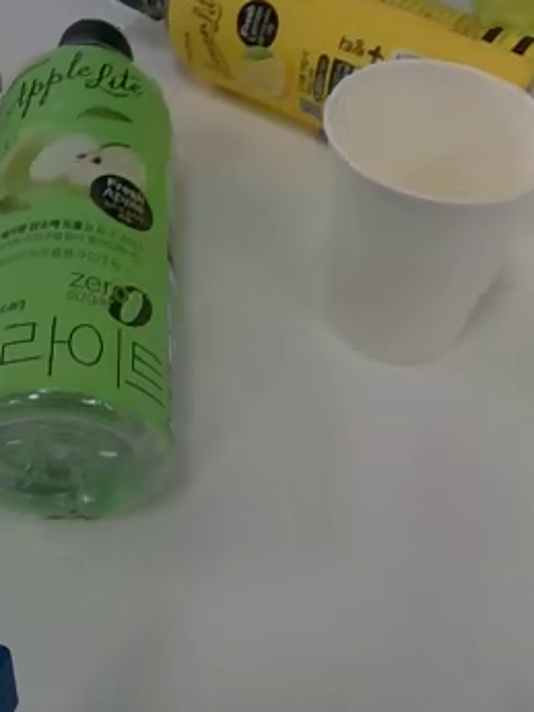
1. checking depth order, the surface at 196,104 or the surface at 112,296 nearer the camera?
The surface at 112,296.
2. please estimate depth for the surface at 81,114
27.1cm.
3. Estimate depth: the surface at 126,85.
29.0cm.
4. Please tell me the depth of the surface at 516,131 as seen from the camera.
26.4cm.
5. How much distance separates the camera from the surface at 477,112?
27.2cm.
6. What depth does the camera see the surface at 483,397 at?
28.6cm.
